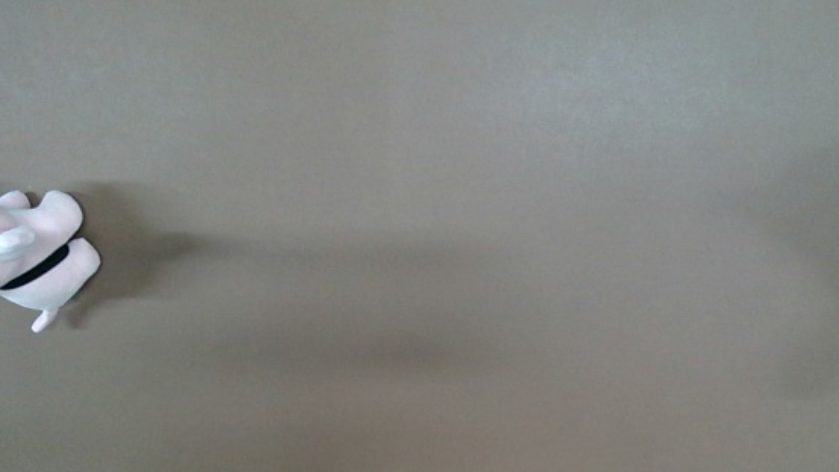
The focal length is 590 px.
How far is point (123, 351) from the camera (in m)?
0.657
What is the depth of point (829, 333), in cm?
63.0
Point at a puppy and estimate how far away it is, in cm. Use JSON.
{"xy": [38, 254], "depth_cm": 54.7}
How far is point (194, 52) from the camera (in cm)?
56.8
